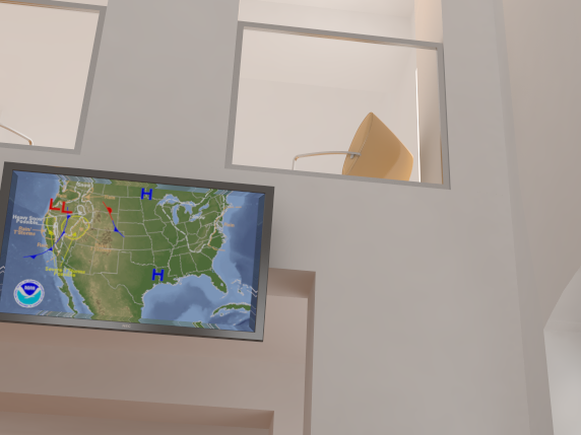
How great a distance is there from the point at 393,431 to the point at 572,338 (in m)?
1.01

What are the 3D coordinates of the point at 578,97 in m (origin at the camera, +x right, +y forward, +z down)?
(1.38, 4.31, -0.57)

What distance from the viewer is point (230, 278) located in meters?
4.61

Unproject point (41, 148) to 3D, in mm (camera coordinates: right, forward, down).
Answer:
(-1382, 5042, -381)

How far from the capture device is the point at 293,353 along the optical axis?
697cm

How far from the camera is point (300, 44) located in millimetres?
5632

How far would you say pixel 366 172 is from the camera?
521 centimetres

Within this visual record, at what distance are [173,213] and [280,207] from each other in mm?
649

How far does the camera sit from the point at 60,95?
525 centimetres

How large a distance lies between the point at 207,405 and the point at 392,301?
8.62 ft

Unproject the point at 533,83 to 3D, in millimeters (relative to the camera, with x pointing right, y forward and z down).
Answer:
(1344, 4980, -740)

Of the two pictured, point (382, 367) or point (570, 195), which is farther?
point (382, 367)

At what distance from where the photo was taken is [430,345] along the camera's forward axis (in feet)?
15.4

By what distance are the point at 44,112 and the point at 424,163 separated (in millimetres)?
2206

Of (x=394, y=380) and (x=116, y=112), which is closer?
(x=394, y=380)

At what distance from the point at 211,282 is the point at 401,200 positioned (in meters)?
1.24

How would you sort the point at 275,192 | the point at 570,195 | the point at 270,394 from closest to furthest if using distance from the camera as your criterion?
the point at 570,195 → the point at 275,192 → the point at 270,394

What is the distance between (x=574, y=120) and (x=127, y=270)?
2.33 metres

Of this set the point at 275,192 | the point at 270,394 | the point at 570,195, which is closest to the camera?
the point at 570,195

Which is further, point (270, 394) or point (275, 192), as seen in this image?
point (270, 394)

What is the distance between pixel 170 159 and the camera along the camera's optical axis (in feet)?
16.7

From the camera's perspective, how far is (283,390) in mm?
7036

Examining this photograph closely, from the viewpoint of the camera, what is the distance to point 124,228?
4622mm
